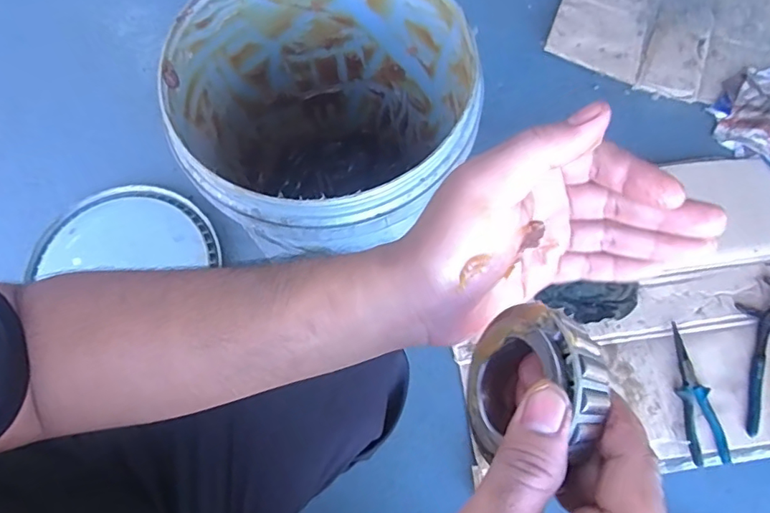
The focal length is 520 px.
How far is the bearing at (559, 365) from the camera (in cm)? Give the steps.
Edge pixels: (569, 318), (569, 463)
Physical size ≈ 6.0 cm
Size in the image = 463 - 318 = 145 px
Distance from the camera = focal length × physical size / size in the image = 520 × 6.0 / 145 = 21.5 cm
